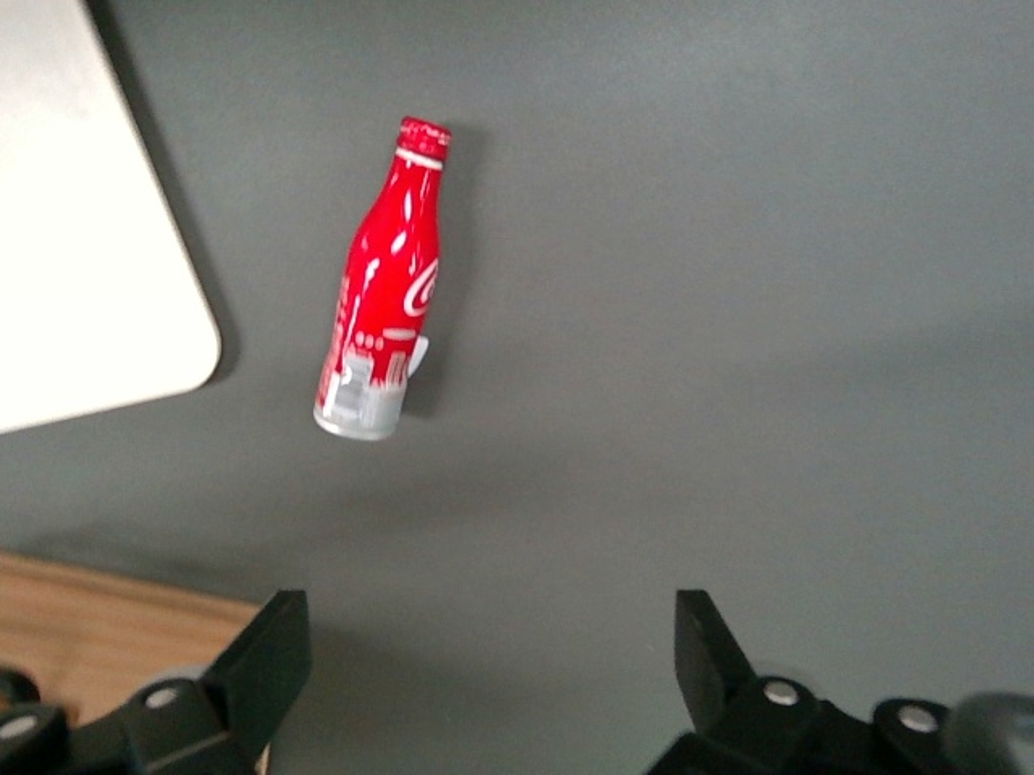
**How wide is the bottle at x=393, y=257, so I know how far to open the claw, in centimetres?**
5.1 centimetres wide.

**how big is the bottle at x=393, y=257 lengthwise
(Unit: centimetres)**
18.2 centimetres end to end.

